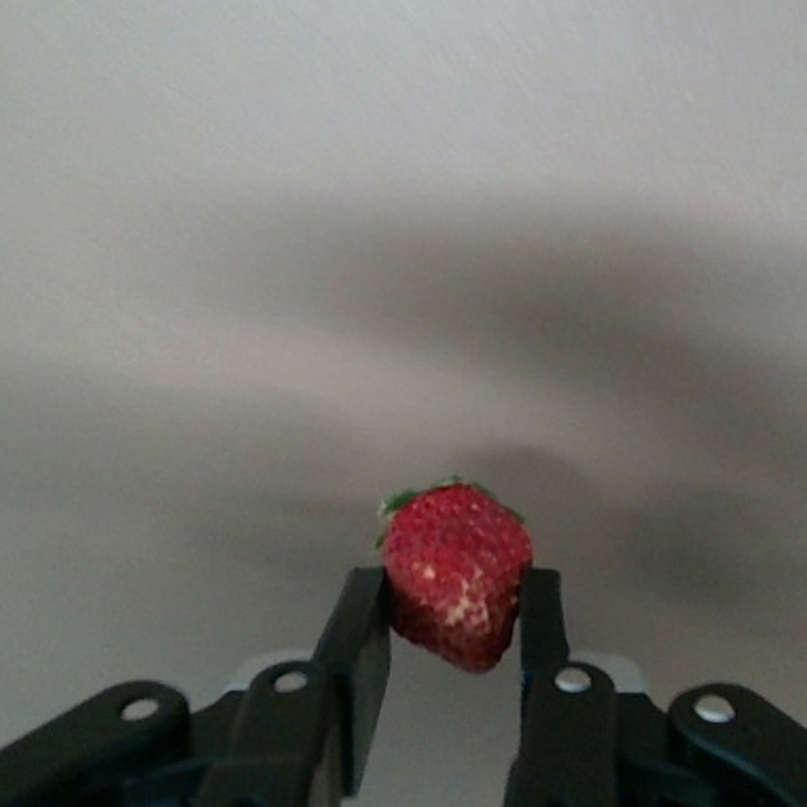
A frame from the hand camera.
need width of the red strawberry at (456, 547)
about 2.5 centimeters

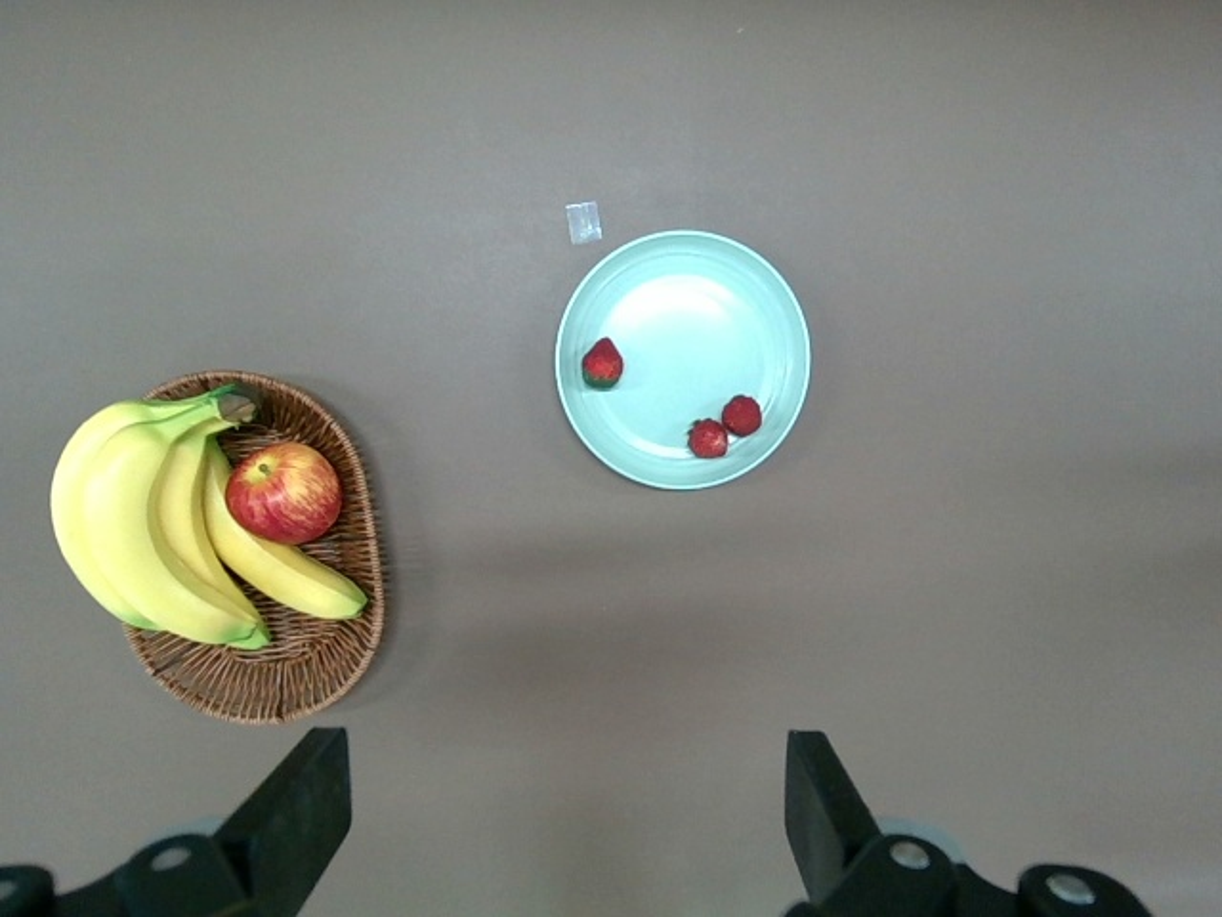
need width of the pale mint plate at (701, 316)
about 19.7 centimeters

